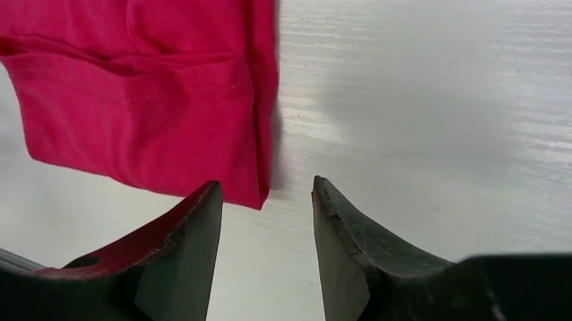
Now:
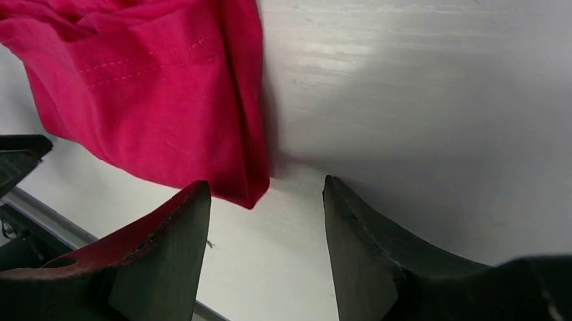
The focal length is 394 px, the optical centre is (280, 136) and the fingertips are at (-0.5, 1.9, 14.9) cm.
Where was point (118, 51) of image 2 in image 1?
[161, 86]
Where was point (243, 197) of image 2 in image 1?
[254, 200]
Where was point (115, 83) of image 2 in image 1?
[153, 111]
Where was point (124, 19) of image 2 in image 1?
[165, 63]
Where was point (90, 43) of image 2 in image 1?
[142, 78]
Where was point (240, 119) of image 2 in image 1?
[255, 142]
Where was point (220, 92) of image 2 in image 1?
[248, 121]
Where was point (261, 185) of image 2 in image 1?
[264, 194]
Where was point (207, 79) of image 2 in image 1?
[238, 112]
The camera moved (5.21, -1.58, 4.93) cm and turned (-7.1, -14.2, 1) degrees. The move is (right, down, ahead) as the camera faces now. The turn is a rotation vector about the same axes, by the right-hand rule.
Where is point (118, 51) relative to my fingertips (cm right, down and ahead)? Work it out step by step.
Same point in image 1: (161, 86)
Lens distortion: small
With the camera's turn undone = (161, 86) rotated by (7.1, 14.2, -1) degrees = (259, 40)
Shift in x = 259 − 118 = 141 px
Pixels from centre = 259 − 280 = -21 px
Depth = (focal length × move right − pixels from centre × move ahead) / shift = (394 × 5.21 − (-21) × 4.93) / 141 = (2052.74 − (-103.53)) / 141 = 2156.27 / 141 = 15.3 cm
Right of the camera = (x − centre x) × depth / focal length = (118 − 280) × 15.3 / 394 = -6.3 cm
Down from the camera = (y − centre y) × depth / focal length = (51 − 136) × 15.3 / 394 = -3.3 cm
Offset = (right, down, depth) − fingertips = (-6.3, -3.3, 15.3) − (-0.5, 1.9, 14.9) = (-5.8, -5.2, 0.4) cm
If I closed now, would that point be between the fingertips? no
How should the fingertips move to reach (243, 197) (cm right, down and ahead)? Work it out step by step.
Same point in image 1: (254, 200)
Lens distortion: small
With the camera's turn undone = (254, 200) rotated by (7.1, 14.2, -1) degrees = (353, 151)
Shift in x = 353 − 243 = 110 px
Pixels from centre = 353 − 280 = 73 px
Depth = (focal length × move right − pixels from centre × move ahead) / shift = (394 × 5.21 − 73 × 4.93) / 110 = (2052.74 − 359.89) / 110 = 1692.85 / 110 = 15.4 cm
Right of the camera = (x − centre x) × depth / focal length = (243 − 280) × 15.4 / 394 = -1.4 cm
Down from the camera = (y − centre y) × depth / focal length = (197 − 136) × 15.4 / 394 = 2.4 cm
Offset = (right, down, depth) − fingertips = (-1.4, 2.4, 15.4) − (-0.5, 1.9, 14.9) = (-0.9, 0.5, 0.5) cm
If I closed now, would that point be between the fingertips? yes
